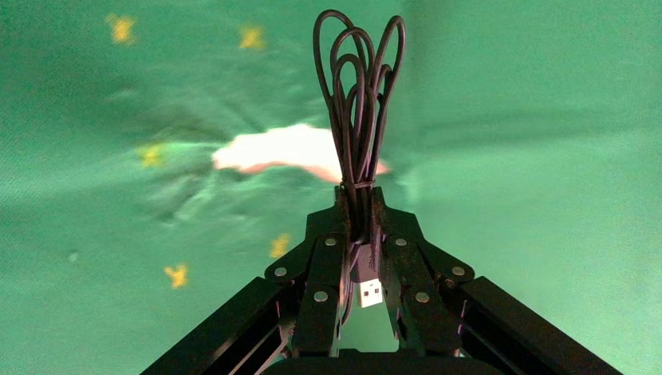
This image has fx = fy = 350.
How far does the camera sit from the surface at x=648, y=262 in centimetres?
28.3
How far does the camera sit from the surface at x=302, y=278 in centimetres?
10.2
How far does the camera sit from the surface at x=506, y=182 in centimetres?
24.6
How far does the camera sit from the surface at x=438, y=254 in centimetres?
10.8
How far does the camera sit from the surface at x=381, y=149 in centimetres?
22.5
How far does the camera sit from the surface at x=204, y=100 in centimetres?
20.0
